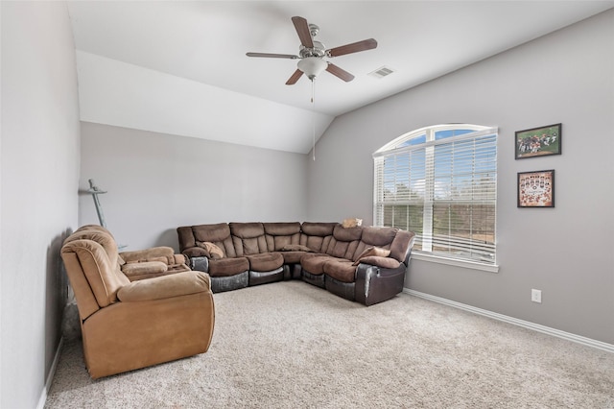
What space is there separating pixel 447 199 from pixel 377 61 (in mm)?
2036

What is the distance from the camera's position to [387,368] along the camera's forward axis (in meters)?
2.22

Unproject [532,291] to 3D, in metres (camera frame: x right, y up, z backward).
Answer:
(2.41, -0.93, -3.04)

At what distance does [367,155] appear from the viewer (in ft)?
16.7

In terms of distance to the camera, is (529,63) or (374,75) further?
(374,75)

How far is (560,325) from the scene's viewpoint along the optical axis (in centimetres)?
284

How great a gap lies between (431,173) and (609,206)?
1.87m

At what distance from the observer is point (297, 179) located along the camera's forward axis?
6520 mm

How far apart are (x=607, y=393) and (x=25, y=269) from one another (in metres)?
3.66

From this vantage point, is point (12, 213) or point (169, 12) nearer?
point (12, 213)

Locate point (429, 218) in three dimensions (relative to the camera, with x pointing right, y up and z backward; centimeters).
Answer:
(179, -20, -415)

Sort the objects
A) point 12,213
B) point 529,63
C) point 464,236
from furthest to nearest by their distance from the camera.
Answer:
point 464,236 → point 529,63 → point 12,213

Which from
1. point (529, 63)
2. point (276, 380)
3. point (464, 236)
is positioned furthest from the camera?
point (464, 236)

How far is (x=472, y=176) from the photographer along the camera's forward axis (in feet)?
11.9

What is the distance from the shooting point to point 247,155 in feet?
19.0

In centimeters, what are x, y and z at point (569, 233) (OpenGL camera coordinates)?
(259, -29, -280)

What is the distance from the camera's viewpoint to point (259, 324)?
9.88 ft

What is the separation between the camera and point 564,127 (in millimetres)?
2850

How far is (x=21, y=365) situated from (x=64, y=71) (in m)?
2.43

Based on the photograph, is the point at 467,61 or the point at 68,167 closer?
the point at 68,167

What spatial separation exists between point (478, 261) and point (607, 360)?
1347mm

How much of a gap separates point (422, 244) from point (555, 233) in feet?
5.18

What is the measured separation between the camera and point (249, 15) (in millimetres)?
2680
